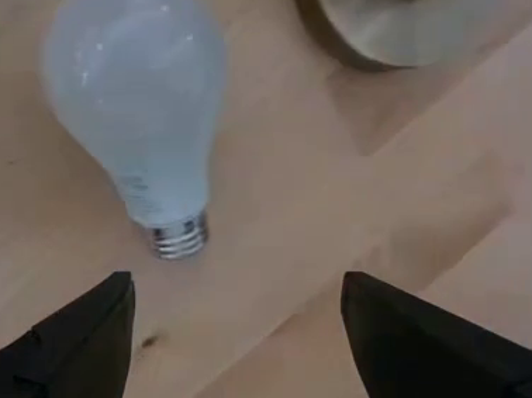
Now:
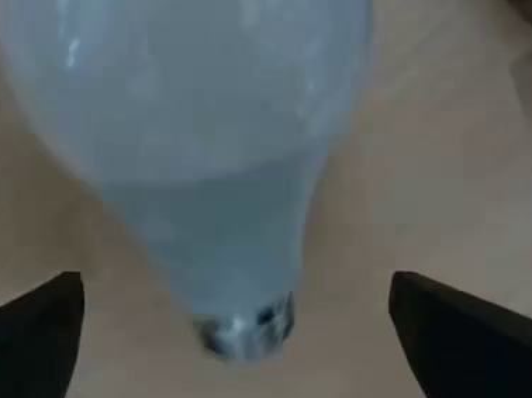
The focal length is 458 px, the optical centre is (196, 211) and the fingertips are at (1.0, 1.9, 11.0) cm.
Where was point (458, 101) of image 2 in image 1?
[295, 102]
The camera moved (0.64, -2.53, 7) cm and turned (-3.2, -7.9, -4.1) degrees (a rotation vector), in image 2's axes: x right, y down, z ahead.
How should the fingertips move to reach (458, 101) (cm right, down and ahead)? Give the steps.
Same point in image 1: (295, 102)
Lens distortion: small
Corrected for the turn = (295, 102) rotated by (3.2, 7.9, 4.1) degrees = (375, 79)
Disparity in x = 375 - 458 = -83 px
Pixels from centre = 375 - 196 = 179 px
Depth = (focal length × move right - pixels from centre × move ahead) / disparity = (458 × 0.64 - 179 × 7) / (-83) = (293.12 - 1253) / (-83) = -959.88 / (-83) = 11.6 cm
Right of the camera = (x - centre x) × depth / focal length = (458 - 196) × 11.6 / 458 = 6.6 cm
Down from the camera = (y - centre y) × depth / focal length = (101 - 211) × 11.6 / 458 = -2.8 cm
From the fingertips = (right, down, depth) - fingertips = (6.6, -2.8, 11.6) - (1.0, 1.9, 11.0) = (5.6, -4.7, 0.6) cm
Would the fingertips close on that exact spot? no
